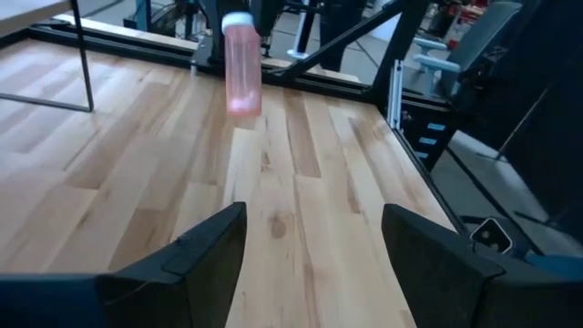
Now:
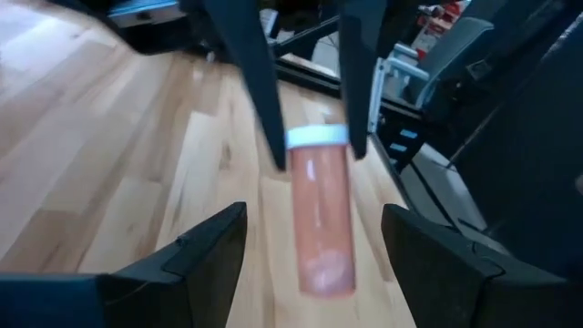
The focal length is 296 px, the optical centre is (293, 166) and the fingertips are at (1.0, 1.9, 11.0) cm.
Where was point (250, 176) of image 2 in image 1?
[286, 175]
